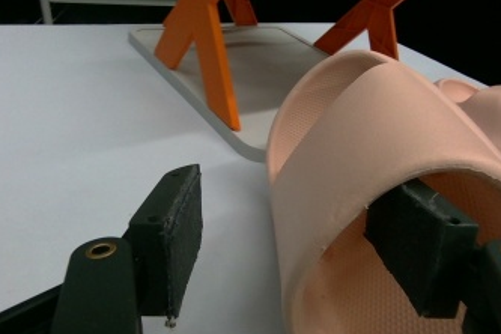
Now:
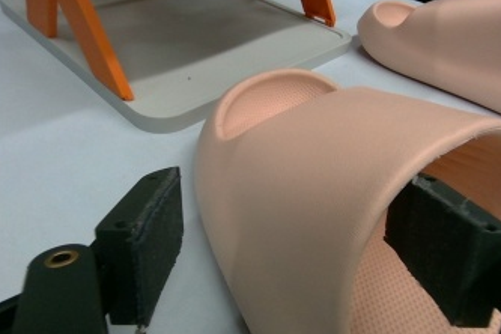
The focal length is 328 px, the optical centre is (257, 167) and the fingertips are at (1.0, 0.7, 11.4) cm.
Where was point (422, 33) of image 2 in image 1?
[484, 112]
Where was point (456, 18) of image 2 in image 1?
out of view
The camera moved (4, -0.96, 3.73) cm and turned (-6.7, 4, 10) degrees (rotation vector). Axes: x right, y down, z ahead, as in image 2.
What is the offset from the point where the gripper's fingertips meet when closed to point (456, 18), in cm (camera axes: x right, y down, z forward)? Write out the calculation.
Same point in image 1: out of view, so can't triangulate
Estimated depth ≈ 25.8 cm
Right of the camera ≈ 15.9 cm
Down from the camera ≈ -11.8 cm
From the fingertips = (right, down, depth) - fingertips = (15.9, -11.8, 25.8) - (1.0, 0.7, 11.4) = (14.9, -12.5, 14.4) cm
Between the fingers? no
